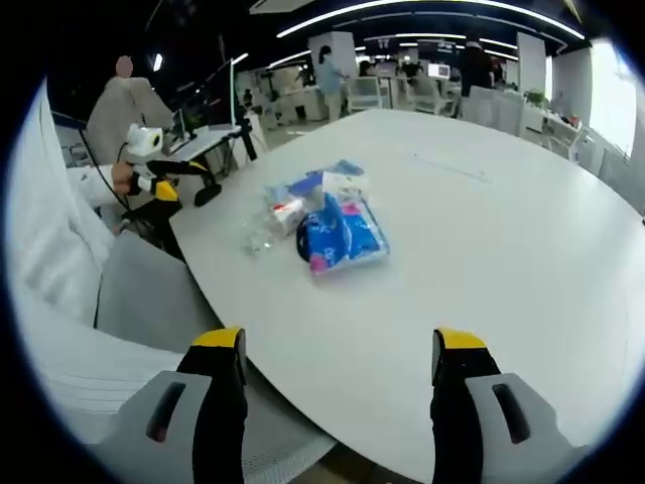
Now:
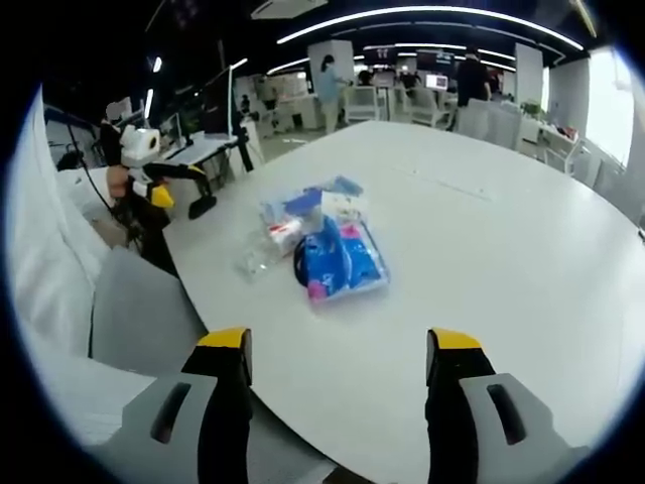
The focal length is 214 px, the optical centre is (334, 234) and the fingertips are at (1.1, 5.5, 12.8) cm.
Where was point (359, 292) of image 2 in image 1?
[359, 263]
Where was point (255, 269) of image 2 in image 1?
[259, 247]
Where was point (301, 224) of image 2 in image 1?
[304, 203]
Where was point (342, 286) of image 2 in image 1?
[342, 257]
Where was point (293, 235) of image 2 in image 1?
[296, 213]
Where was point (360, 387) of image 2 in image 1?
[360, 359]
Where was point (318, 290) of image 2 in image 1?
[320, 263]
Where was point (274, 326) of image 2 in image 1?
[277, 299]
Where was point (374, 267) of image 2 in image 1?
[374, 240]
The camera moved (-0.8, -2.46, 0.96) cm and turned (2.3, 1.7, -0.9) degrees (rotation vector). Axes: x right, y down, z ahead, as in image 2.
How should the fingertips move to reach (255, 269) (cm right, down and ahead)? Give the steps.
Same point in image 1: (259, 247)
Lens distortion: too large to triangulate
Estimated depth ≈ 34.4 cm
Right of the camera ≈ -13.5 cm
Down from the camera ≈ 6.0 cm
From the fingertips = (right, down, depth) − fingertips = (-13.5, 6.0, 34.4) − (1.1, 5.5, 12.8) = (-14.6, 0.5, 21.6) cm
Would the fingertips close on that exact spot? no
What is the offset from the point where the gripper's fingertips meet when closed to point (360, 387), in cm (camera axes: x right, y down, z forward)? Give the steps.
Same point in image 1: (360, 359)
Lens distortion: too large to triangulate
Estimated depth ≈ 19.3 cm
Right of the camera ≈ 2.9 cm
Down from the camera ≈ 17.2 cm
From the fingertips = (right, down, depth) − fingertips = (2.9, 17.2, 19.3) − (1.1, 5.5, 12.8) = (1.8, 11.7, 6.5) cm
Would the fingertips close on that exact spot? no
